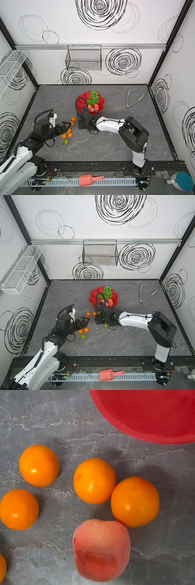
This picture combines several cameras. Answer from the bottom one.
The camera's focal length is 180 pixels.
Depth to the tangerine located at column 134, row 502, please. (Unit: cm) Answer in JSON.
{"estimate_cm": 11.5}

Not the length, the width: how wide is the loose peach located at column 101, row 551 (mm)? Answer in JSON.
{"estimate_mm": 37}

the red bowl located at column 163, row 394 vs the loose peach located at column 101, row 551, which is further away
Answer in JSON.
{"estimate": "red bowl"}

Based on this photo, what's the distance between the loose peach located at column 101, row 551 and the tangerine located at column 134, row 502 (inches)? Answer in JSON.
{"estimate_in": 1.4}

